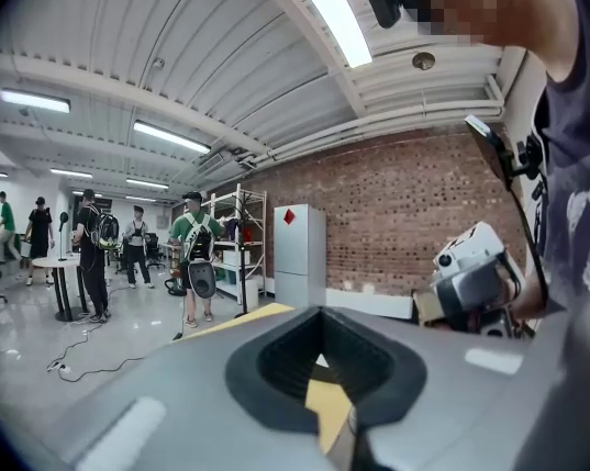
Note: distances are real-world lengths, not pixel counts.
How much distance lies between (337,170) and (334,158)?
0.214m

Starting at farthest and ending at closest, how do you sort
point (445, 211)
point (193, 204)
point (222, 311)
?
point (222, 311), point (193, 204), point (445, 211)

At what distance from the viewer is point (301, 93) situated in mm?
1647

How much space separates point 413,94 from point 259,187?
9.799 feet

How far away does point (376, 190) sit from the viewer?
190.4 centimetres

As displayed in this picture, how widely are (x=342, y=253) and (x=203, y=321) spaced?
209.3cm

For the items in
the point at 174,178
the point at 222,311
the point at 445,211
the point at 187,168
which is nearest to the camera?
the point at 445,211

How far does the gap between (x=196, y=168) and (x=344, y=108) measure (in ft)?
12.151

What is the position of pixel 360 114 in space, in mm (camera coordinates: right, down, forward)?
(805, -1546, 1695)

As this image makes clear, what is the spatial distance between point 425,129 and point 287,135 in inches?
84.45

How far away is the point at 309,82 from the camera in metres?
1.315

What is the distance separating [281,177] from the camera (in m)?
2.898

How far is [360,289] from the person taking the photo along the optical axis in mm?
2031

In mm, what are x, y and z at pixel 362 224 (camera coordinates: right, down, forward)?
(867, -139, 2032)

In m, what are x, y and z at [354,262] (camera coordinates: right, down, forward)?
(0.780, 0.373, 2.097)

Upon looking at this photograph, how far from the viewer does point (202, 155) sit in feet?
10.327

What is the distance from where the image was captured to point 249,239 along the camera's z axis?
118.47 inches

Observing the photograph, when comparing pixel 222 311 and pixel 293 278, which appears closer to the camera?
pixel 293 278

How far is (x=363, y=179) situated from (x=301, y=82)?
4.690ft

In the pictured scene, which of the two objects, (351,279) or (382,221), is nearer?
(382,221)

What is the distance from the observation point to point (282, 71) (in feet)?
4.323

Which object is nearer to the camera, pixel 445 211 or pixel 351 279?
pixel 445 211

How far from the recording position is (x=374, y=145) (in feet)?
6.216
